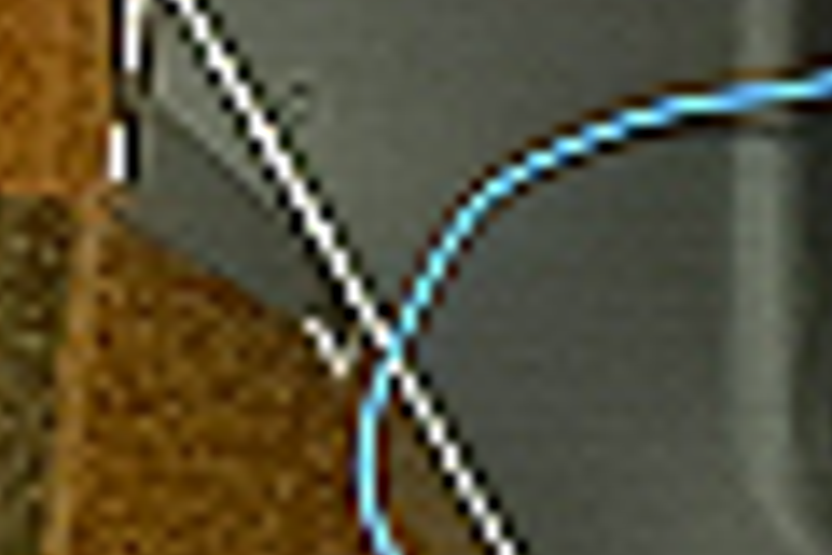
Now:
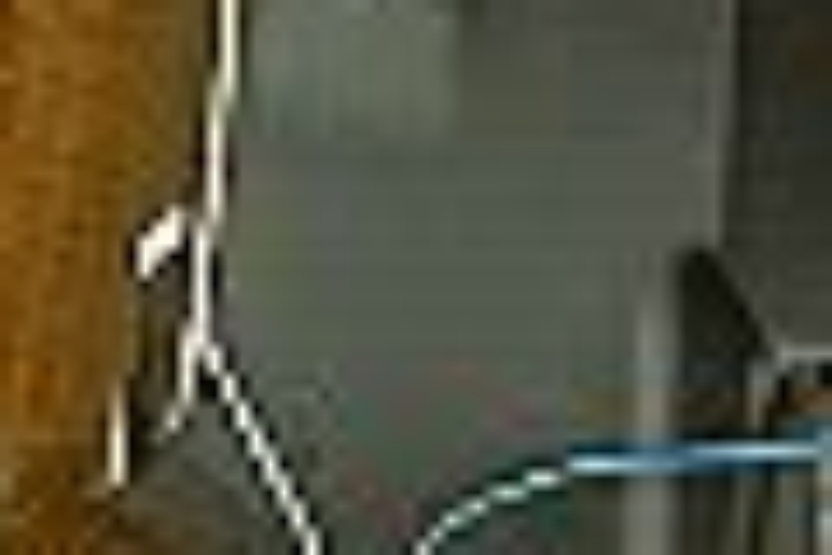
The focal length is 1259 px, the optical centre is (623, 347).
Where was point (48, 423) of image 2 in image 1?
hidden
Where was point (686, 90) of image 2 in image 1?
out of view
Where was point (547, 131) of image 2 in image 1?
out of view
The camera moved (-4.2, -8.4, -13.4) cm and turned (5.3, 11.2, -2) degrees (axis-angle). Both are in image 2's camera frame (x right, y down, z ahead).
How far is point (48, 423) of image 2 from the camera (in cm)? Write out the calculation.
In image 1: hidden, so can't triangulate
Estimated depth ≈ 72.7 cm
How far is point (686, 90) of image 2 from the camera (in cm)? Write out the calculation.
In image 1: out of view, so can't triangulate
Estimated depth ≈ 56.5 cm
